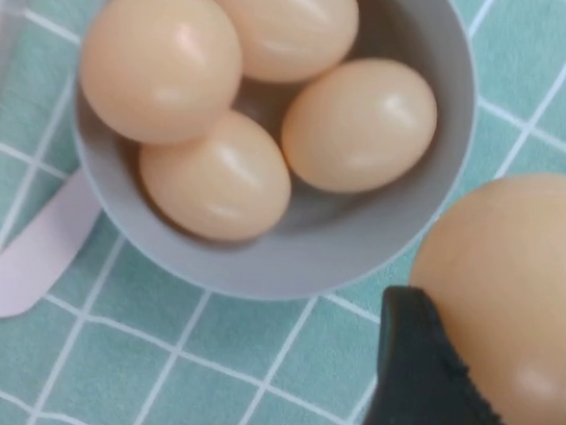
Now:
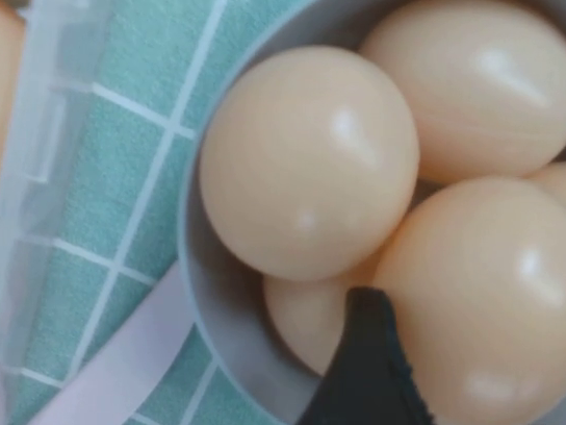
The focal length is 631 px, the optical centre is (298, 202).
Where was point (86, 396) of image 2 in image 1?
[5, 276]
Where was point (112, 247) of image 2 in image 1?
[33, 145]
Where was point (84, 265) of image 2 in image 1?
[9, 160]
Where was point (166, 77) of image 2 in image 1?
[84, 7]
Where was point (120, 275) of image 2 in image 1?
[38, 170]
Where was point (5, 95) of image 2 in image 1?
out of view
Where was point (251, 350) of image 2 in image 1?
[139, 207]
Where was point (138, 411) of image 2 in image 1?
[50, 292]
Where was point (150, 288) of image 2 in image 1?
[63, 182]
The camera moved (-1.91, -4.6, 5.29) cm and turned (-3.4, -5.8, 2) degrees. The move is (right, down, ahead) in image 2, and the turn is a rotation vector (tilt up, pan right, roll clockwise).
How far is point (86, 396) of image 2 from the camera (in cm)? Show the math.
In image 1: (5, 276)
Lens distortion: small
Corrected for the turn = (5, 276) rotated by (3.4, 5.8, -2) degrees = (83, 245)
Shift in y = 245 - 396 = -151 px
Pixels from centre = 245 - 202 = 43 px
Depth = (focal length * move down - pixels from centre * move ahead) / shift = (631 * (-4.6) - 43 * 5.29) / (-151) = (-2902.6 - 227.47) / (-151) = -3130.07 / (-151) = 20.7 cm
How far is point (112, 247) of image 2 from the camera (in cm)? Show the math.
In image 1: (33, 145)
Lens distortion: small
Corrected for the turn = (33, 145) rotated by (3.4, 5.8, -2) degrees = (101, 118)
Shift in y = 118 - 247 = -129 px
Pixels from centre = 118 - 202 = -84 px
Depth = (focal length * move down - pixels from centre * move ahead) / shift = (631 * (-4.6) - (-84) * 5.29) / (-129) = (-2902.6 - (-444.36)) / (-129) = -2458.24 / (-129) = 19.1 cm
